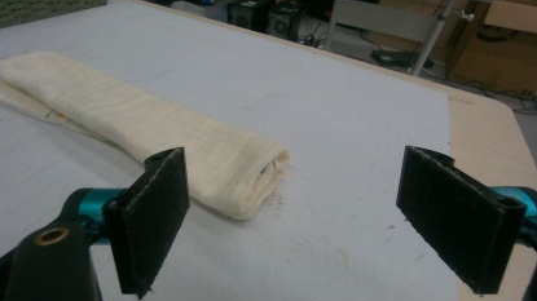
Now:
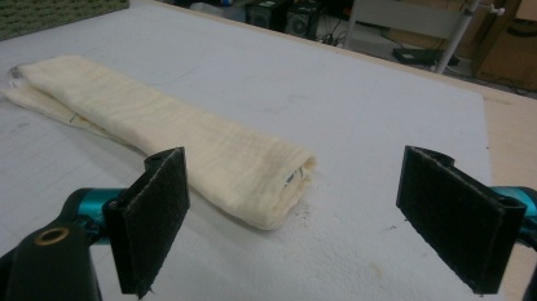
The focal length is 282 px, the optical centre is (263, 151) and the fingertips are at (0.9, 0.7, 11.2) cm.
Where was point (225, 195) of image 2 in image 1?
[202, 187]
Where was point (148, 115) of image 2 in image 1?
[126, 111]
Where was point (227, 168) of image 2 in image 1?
[203, 162]
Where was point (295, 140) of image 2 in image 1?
[270, 136]
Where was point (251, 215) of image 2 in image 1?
[225, 205]
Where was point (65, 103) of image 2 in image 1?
[40, 100]
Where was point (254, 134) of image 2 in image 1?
[230, 130]
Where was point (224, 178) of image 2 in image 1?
[201, 171]
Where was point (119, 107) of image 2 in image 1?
[97, 104]
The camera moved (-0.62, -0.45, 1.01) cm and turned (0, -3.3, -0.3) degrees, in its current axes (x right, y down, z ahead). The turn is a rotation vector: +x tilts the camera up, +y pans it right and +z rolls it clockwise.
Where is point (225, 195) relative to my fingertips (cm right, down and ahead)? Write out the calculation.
Same point in image 1: (202, 187)
Lens distortion: small
With the camera's turn undone = (202, 187) rotated by (0, 3.3, 0.3) degrees = (219, 186)
Disparity in y = 186 − 195 = -9 px, too small to triangulate
Depth ≈ 18.4 cm
Right of the camera = (x − centre x) × depth / focal length = (225 − 263) × 18.4 / 282 = -2.5 cm
Down from the camera = (y − centre y) × depth / focal length = (195 − 151) × 18.4 / 282 = 2.9 cm
Offset = (right, down, depth) − fingertips = (-2.5, 2.9, 18.4) − (0.9, 0.7, 11.2) = (-3.4, 2.2, 7.2) cm
Between the fingers? no
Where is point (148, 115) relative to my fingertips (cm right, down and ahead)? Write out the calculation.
Same point in image 1: (126, 111)
Lens distortion: small
With the camera's turn undone = (126, 111) rotated by (0, 3.3, 0.3) degrees = (146, 111)
Disparity in y = 111 − 115 = -4 px, too small to triangulate
Depth ≈ 23.8 cm
Right of the camera = (x − centre x) × depth / focal length = (148 − 263) × 23.8 / 282 = -9.7 cm
Down from the camera = (y − centre y) × depth / focal length = (115 − 151) × 23.8 / 282 = -3.0 cm
Offset = (right, down, depth) − fingertips = (-9.7, -3.0, 23.8) − (0.9, 0.7, 11.2) = (-10.6, -3.7, 12.6) cm
Between the fingers? no
